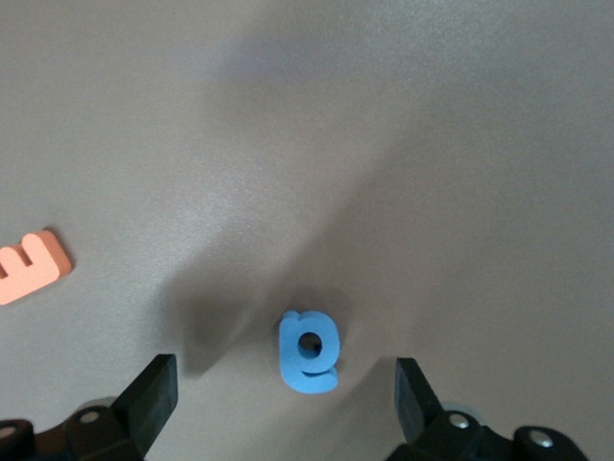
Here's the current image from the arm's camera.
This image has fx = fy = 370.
Operator: What distance is there between pixel <250, 362> and pixel <505, 133> in inches? Tell me briefly.
Robot: Somewhere around 5.3 in.
Operator: Camera-to-pixel <389, 218> range in inches? Answer in a sentence.
Robot: The camera is 5.6 in from pixel <389, 218>.
Operator: Depth-wise, pixel <250, 362> or pixel <416, 380>: which comes first? Tell me briefly.
Robot: Pixel <416, 380>.
Operator: Need depth of pixel <286, 120> from the camera. (in inches) Tell me briefly.
Robot: 5.4 in, roughly.
